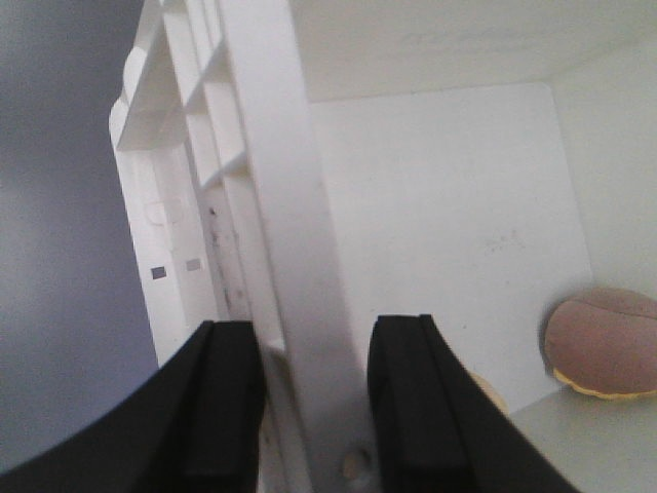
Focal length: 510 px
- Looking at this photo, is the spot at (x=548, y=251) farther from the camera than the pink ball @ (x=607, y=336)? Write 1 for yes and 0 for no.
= 1
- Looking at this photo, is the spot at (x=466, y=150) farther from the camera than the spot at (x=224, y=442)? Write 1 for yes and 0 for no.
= 1
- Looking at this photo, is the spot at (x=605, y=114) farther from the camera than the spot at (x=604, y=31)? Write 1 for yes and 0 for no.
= 1
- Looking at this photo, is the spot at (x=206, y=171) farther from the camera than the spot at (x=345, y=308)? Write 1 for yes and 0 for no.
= 1
